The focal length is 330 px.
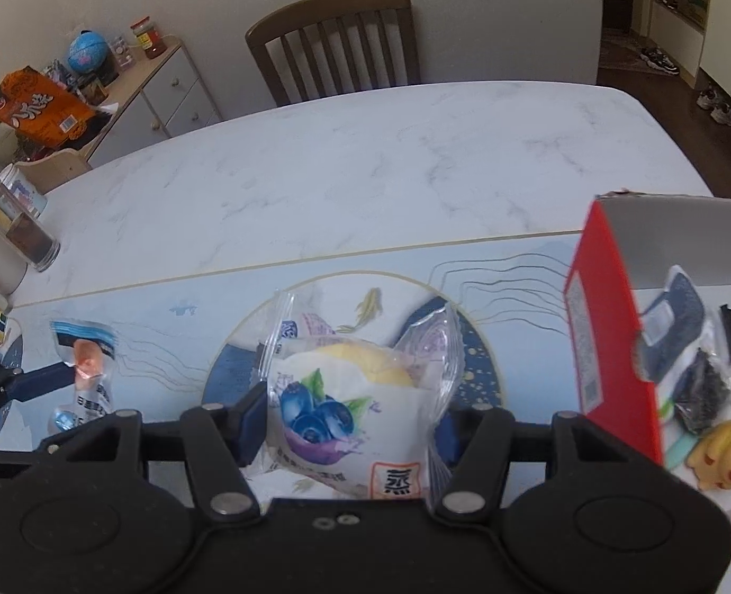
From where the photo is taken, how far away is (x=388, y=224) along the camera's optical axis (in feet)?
1.007

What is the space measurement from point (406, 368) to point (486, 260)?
0.604ft

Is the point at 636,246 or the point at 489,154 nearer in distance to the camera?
the point at 636,246

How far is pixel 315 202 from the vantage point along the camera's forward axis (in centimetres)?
33.8

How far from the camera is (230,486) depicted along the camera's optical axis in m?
0.058

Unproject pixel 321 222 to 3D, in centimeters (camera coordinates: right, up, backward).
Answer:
(-4.4, 7.3, -32.3)

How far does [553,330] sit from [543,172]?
180 mm

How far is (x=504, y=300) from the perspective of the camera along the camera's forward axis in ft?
0.822

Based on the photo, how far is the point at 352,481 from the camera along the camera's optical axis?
0.349 ft

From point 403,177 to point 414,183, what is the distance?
0.015 m

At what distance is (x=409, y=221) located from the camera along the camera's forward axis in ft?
0.998

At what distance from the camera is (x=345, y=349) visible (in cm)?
12.1

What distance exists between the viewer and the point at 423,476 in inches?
4.11

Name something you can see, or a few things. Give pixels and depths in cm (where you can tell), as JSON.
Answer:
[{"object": "pouch", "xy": [88, 370]}, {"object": "open red box", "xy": [612, 339], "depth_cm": 15.2}, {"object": "clear-wrapped blueberry bun", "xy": [341, 401]}, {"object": "glass jar", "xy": [20, 226]}, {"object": "pale blue patterned mat", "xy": [173, 323]}]

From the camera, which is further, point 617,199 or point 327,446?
point 617,199

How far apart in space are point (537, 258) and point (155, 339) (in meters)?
0.370

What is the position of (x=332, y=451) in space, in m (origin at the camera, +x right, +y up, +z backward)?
(-0.011, -0.054, -0.107)

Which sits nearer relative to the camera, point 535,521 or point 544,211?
point 535,521
